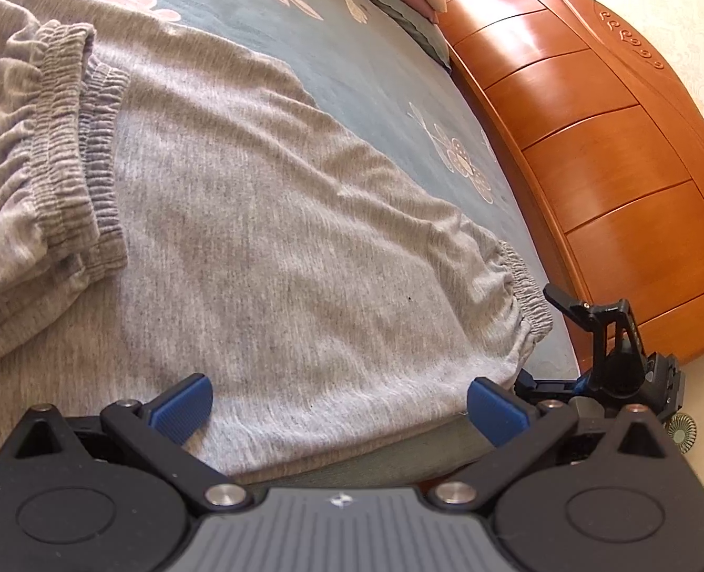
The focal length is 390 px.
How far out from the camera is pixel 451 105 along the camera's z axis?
0.799m

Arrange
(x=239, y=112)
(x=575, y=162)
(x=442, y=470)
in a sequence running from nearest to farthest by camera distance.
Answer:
(x=239, y=112), (x=442, y=470), (x=575, y=162)

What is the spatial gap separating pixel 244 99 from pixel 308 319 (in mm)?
145

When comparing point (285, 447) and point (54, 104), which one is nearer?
point (54, 104)

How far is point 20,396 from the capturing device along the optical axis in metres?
0.085

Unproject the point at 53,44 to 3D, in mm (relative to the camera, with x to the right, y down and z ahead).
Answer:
(-110, -91, 92)

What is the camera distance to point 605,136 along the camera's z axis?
2.563 ft

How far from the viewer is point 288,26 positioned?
355mm

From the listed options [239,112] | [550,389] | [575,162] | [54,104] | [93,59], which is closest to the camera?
[54,104]

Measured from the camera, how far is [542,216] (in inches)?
32.57

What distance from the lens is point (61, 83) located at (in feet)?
0.312

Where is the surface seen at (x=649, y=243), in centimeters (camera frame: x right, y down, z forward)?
(65.3, -9.3, 67.4)

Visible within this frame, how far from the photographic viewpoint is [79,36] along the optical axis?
9.6 centimetres

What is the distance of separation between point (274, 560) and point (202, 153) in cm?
18.2

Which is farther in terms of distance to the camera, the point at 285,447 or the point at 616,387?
the point at 616,387

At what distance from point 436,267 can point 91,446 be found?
289 mm

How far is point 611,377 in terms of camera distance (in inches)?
11.17

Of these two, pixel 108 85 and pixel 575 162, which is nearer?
pixel 108 85

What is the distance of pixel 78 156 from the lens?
0.302 feet

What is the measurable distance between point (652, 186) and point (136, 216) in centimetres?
98.7

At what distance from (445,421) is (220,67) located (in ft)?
0.904

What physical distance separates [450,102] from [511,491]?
0.918m

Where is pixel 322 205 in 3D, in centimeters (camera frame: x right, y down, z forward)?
(-1.9, -5.1, 24.7)
